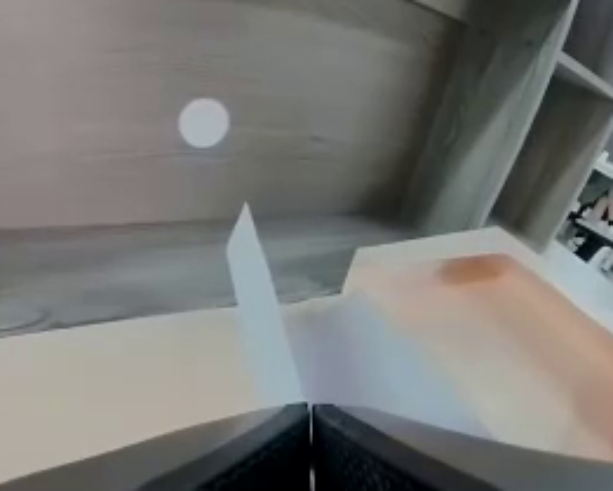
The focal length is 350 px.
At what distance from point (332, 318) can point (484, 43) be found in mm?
360

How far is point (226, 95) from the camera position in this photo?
1.055ft

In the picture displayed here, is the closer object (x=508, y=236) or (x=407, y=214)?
(x=508, y=236)

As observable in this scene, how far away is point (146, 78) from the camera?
28.1cm

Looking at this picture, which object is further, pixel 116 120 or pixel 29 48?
pixel 116 120

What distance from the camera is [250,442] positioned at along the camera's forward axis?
0.279 feet

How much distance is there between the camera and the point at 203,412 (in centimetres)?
20.5

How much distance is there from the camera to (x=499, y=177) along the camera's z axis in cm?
37.0

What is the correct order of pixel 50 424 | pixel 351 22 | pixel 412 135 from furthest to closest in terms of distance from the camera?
1. pixel 412 135
2. pixel 351 22
3. pixel 50 424

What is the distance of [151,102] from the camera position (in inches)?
11.63

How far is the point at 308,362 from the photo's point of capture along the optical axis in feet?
0.86

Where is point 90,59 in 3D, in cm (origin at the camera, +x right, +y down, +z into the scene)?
(-18.3, -15.5, 25.0)

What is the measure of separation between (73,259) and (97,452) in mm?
187

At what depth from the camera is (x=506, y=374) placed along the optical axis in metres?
0.29

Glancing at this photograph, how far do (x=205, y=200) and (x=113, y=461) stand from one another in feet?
1.08

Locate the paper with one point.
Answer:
(259, 304)

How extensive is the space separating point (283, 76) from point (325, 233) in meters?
0.19

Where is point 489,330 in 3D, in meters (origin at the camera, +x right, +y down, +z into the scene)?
(0.189, 0.089, 0.339)
